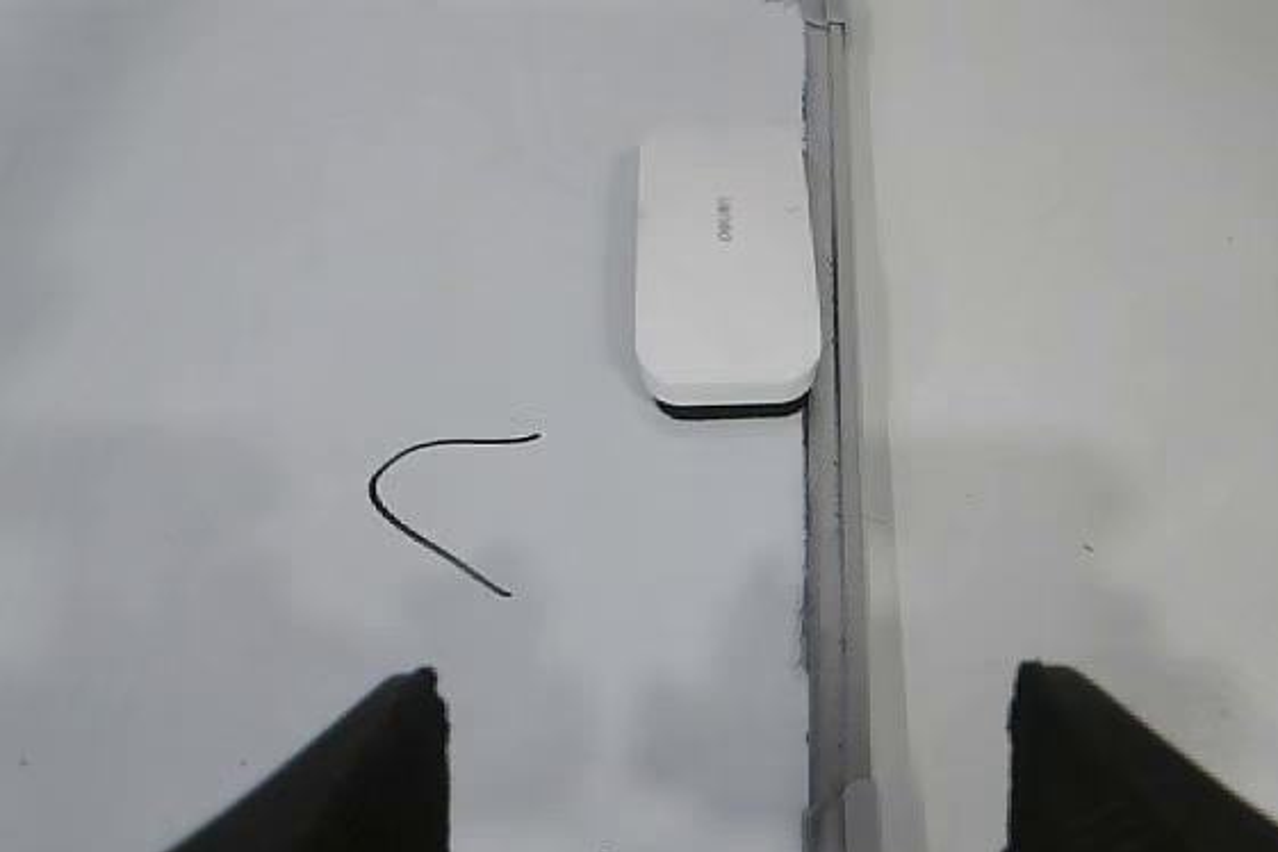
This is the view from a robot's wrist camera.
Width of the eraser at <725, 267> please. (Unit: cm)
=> 6.3 cm.
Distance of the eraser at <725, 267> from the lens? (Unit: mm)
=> 404 mm.
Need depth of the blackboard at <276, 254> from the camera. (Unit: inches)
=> 16.6 in.
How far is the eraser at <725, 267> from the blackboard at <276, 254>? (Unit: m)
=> 0.170 m.
